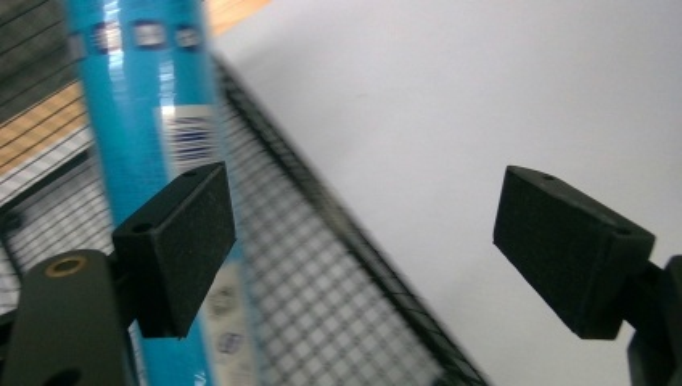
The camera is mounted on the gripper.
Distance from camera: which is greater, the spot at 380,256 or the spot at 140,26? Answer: the spot at 380,256
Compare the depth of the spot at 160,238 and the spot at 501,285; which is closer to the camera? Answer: the spot at 160,238
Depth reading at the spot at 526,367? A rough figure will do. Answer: around 9 in
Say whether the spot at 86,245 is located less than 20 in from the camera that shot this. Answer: yes
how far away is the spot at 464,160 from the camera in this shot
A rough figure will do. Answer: around 11 in
